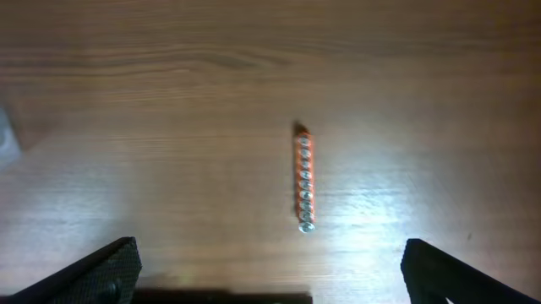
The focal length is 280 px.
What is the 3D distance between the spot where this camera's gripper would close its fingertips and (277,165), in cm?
22.8

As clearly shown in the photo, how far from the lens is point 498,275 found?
1.179 ft

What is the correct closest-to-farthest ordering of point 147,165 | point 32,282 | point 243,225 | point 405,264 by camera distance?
point 405,264
point 147,165
point 243,225
point 32,282

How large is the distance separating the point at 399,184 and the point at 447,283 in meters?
0.272

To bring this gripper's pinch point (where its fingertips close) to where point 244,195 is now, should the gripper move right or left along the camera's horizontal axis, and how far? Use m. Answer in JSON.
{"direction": "left", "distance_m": 0.028}

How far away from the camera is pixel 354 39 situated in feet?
0.890

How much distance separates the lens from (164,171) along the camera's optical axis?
1.088ft

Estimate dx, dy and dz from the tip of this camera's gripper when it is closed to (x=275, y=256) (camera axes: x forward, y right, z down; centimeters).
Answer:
(27.1, 1.1, 10.6)

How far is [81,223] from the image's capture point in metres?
0.364

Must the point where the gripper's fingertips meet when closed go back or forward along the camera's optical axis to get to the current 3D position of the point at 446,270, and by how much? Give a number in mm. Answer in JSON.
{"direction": "back", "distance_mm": 23}

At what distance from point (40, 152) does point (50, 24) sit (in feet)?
0.498

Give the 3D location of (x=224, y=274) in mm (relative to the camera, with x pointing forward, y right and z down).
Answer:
(381, -61, 172)

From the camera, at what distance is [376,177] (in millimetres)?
321

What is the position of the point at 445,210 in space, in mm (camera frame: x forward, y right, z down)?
(331, 216, 73)

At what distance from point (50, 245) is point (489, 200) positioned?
57.6 centimetres

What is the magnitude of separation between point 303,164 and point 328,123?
52 mm

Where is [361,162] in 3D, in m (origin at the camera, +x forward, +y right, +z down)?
(0.315, 0.107, 0.013)

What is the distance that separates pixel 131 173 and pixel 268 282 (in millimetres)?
234

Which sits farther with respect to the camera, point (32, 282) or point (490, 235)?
point (32, 282)

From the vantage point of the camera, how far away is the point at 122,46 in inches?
11.18

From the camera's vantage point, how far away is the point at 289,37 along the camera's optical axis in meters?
0.273

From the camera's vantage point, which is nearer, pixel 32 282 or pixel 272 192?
pixel 272 192

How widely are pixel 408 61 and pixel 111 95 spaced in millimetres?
319

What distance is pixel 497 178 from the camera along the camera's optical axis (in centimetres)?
31.3

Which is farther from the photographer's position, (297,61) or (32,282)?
(32,282)

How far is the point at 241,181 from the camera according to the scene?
1.087 feet

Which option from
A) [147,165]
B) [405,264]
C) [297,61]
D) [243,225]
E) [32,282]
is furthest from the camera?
[32,282]
